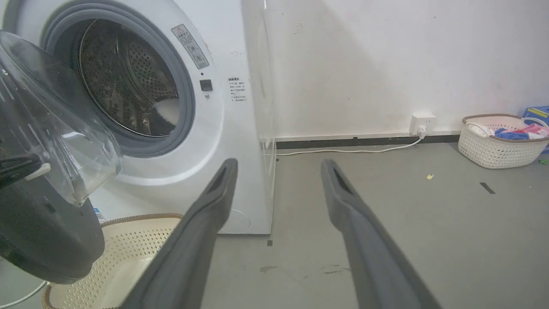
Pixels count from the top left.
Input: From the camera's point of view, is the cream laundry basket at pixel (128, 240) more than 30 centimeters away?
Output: yes
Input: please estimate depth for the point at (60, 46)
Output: 41.1 centimeters
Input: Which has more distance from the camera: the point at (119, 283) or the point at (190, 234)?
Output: the point at (119, 283)
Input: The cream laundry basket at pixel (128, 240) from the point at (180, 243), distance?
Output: 69.8 centimeters
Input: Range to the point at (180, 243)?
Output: 6.6 centimeters
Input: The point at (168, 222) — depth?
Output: 58.6 centimeters
